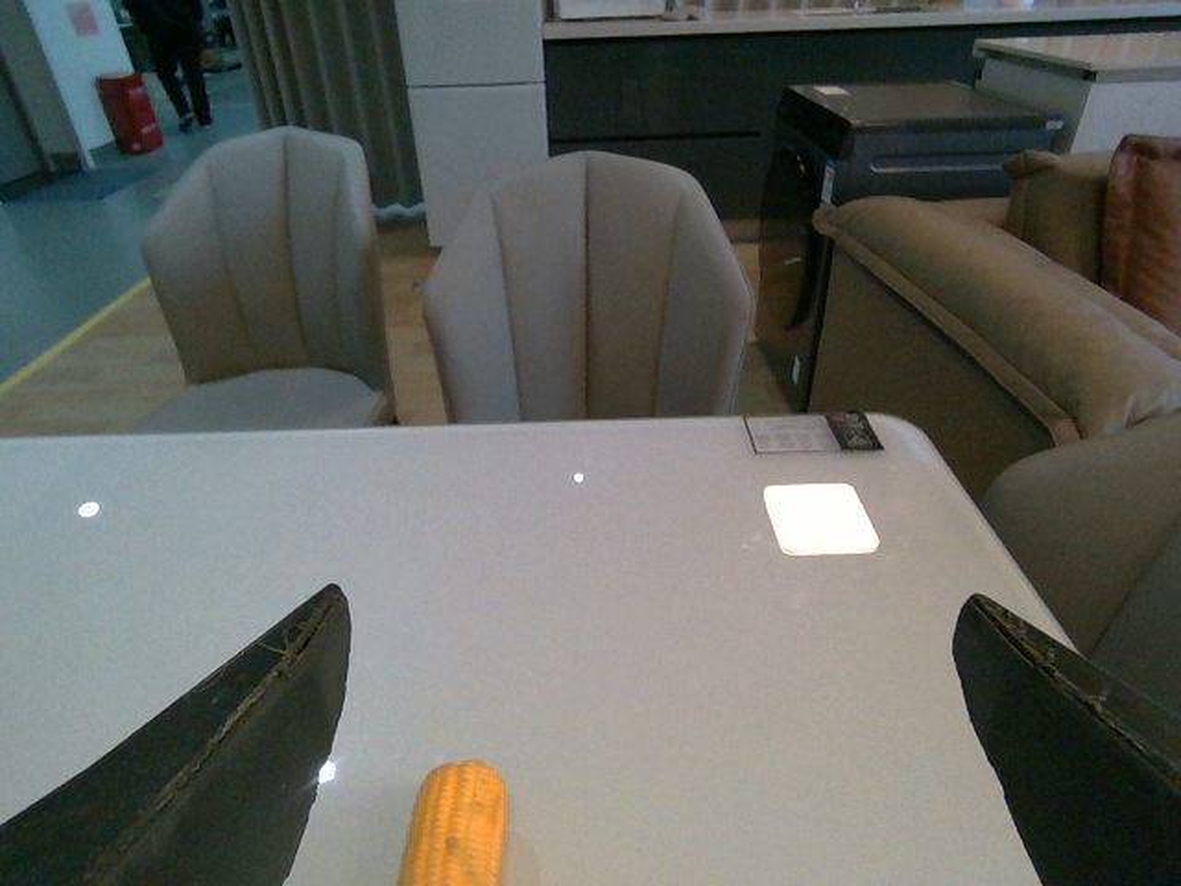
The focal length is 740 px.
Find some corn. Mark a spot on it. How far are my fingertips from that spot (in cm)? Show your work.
Where the fingertips would meet: pixel (648, 616), depth: about 10.0 cm
Corn: pixel (456, 824), depth: about 36.5 cm
Forward = object depth - fingertip depth = 36.5 - 10.0 = 26.5 cm
Right of the fingertips: about -7.5 cm
Down from the fingertips: about 16.4 cm
Straight-line distance = sqrt(forward^2 + right^2 + down^2) = sqrt(26.5^2 + (-7.5)^2 + 16.4^2) = 32.1 cm
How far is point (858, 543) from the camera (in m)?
0.66
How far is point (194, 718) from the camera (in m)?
0.07
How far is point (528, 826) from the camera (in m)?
0.42
